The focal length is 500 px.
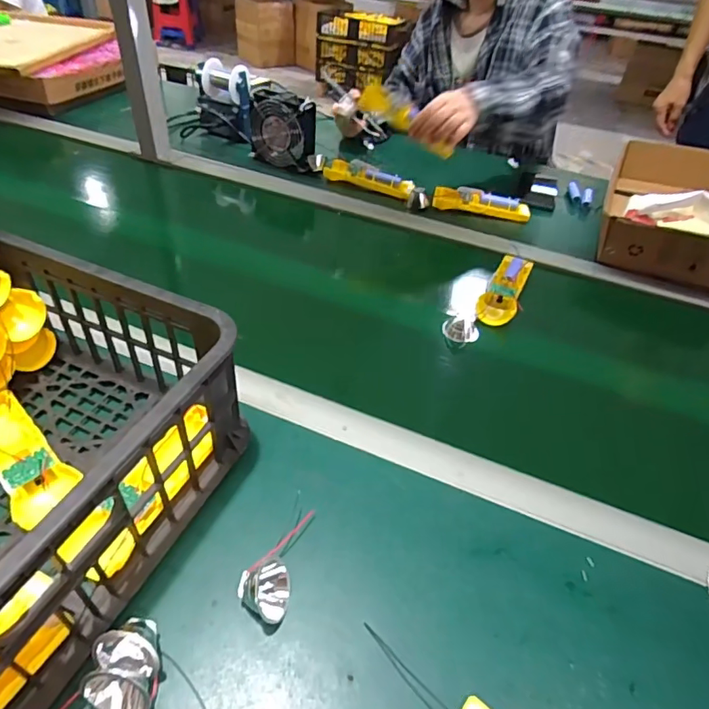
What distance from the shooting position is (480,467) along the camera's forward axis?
48.8 cm

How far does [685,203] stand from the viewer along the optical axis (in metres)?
0.722

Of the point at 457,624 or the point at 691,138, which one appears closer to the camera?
the point at 457,624

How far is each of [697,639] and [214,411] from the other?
41.4 centimetres

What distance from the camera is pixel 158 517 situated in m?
0.405

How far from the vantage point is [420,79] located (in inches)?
44.82

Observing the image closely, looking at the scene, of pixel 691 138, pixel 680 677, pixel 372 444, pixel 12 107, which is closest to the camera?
pixel 680 677

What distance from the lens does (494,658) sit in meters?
0.364

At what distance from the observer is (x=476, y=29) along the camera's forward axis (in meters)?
1.053

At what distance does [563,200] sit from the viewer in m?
0.956

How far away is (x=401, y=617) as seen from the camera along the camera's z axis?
0.381 meters

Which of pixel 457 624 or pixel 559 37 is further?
pixel 559 37

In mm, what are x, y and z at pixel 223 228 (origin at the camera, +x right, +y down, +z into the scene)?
(-283, -272, 1088)

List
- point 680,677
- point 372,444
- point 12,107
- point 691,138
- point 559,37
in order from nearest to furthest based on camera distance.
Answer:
point 680,677 < point 372,444 < point 559,37 < point 12,107 < point 691,138

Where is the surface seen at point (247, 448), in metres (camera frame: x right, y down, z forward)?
(-0.102, 0.089, 0.477)

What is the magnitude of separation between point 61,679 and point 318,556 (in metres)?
0.187

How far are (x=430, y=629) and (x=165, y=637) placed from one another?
19.3 cm

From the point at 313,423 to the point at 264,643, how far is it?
20.3 centimetres

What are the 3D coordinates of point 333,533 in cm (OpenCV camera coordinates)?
(-1.8, 15.0, 42.1)

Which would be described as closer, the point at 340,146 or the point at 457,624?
the point at 457,624

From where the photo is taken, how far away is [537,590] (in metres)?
0.404

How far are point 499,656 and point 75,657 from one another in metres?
0.296

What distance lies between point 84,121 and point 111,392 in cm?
95.3
